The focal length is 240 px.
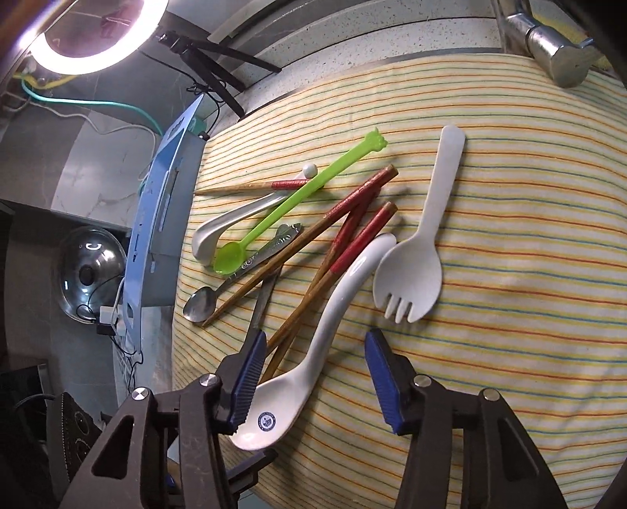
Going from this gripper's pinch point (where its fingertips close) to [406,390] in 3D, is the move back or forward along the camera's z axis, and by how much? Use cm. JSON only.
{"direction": "back", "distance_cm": 5.7}

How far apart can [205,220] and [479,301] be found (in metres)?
0.27

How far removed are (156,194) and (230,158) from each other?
0.24 metres

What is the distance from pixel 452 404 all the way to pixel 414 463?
0.03 m

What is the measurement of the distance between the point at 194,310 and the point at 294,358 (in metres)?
0.13

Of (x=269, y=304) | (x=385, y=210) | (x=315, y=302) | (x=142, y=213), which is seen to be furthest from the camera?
(x=142, y=213)

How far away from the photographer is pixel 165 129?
494mm

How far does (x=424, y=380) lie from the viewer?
2.95 inches

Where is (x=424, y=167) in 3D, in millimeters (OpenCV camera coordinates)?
(60, -57, 114)

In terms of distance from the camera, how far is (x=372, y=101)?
0.14 metres

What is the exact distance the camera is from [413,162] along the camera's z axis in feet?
0.39

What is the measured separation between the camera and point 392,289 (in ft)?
0.37

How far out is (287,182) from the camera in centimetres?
16.3

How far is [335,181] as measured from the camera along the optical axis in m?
0.15

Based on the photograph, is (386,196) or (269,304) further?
(269,304)

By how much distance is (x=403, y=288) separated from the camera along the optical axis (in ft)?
0.36

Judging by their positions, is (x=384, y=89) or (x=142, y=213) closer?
(x=384, y=89)

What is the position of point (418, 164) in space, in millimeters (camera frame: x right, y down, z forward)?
(57, -60, 116)

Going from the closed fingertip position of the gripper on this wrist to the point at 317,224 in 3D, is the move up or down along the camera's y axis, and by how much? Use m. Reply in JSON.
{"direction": "up", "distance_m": 0.065}

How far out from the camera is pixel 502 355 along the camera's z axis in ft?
0.26

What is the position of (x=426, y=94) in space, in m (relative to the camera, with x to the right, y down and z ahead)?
(0.074, -0.117, 0.114)

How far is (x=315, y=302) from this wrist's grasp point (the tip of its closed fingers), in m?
0.02

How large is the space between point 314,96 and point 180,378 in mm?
337

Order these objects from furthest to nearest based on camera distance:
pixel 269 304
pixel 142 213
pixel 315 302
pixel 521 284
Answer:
pixel 142 213, pixel 269 304, pixel 315 302, pixel 521 284

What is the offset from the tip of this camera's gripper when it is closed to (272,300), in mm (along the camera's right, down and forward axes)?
(-31, -17, 40)

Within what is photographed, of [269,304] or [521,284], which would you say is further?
[269,304]

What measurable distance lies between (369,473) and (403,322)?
0.302 ft
